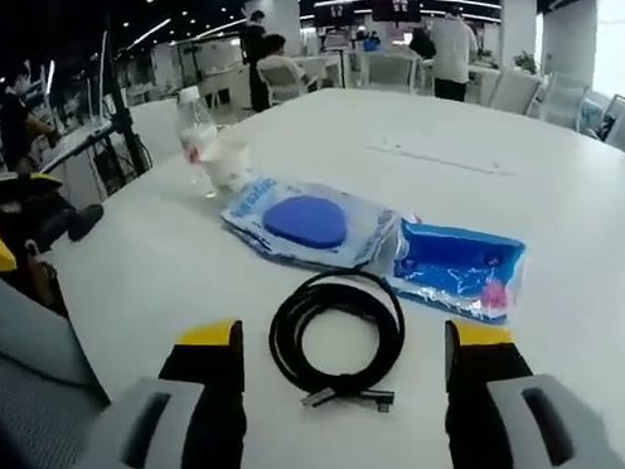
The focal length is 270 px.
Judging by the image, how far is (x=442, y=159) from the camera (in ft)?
1.448

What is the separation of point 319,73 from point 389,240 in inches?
139.31

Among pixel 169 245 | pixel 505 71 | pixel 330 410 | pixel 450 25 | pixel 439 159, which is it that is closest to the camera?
pixel 330 410

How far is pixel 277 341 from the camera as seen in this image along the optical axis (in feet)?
0.691

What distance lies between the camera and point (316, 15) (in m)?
2.741

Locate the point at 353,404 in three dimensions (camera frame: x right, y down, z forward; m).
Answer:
(0.026, 0.128, 0.169)

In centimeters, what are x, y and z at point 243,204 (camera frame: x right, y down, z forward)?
(-9.4, -3.9, 35.5)

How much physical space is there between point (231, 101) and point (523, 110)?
4.654 metres

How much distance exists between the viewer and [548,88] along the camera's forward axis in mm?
1233

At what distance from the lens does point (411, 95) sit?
873 mm

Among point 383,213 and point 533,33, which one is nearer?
point 383,213

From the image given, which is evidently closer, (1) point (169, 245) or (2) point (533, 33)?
(1) point (169, 245)

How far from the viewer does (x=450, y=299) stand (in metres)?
0.220

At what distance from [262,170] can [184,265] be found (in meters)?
0.242

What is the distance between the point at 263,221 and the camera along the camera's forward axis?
335 mm

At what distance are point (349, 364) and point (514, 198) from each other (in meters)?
0.351

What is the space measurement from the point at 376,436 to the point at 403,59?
229.7 centimetres

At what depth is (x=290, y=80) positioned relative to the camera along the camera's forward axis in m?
2.507

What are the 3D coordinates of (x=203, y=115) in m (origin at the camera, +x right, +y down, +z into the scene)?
(-0.169, -0.173, 0.350)

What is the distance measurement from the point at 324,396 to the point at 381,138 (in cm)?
51.8

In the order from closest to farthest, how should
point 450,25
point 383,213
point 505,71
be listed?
point 383,213 < point 505,71 < point 450,25

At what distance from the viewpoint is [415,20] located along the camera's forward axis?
83.26 inches

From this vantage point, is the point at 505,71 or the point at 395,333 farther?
the point at 505,71
